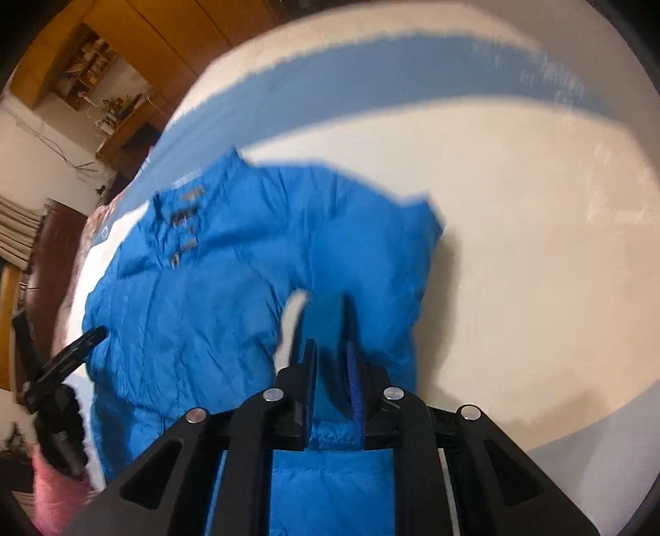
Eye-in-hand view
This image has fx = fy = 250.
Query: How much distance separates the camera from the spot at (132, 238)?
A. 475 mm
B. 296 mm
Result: B
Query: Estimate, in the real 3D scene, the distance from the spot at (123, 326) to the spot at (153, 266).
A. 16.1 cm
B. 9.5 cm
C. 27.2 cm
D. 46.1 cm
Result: B
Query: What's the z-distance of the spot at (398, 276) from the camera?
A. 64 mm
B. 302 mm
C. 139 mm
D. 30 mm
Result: C
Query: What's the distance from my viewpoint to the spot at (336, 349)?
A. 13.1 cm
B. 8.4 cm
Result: A
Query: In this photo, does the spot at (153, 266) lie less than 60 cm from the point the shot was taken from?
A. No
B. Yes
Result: B
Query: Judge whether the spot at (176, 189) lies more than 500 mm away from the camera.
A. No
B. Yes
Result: A
